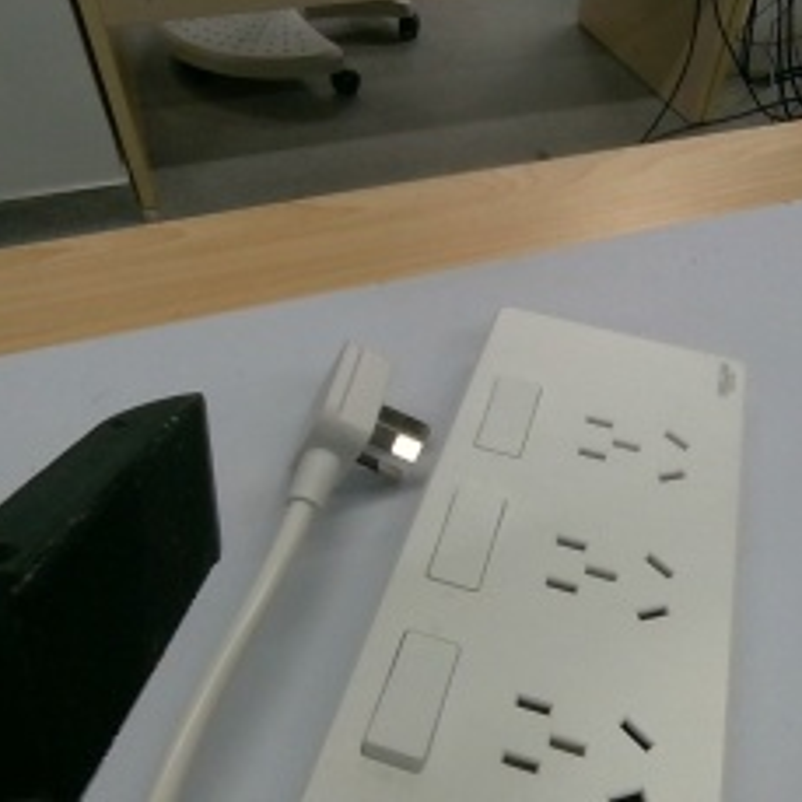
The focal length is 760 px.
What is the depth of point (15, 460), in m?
0.24
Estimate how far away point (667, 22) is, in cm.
161.5
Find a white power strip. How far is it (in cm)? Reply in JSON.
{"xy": [537, 688], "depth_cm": 17.4}
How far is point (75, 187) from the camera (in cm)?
130.3
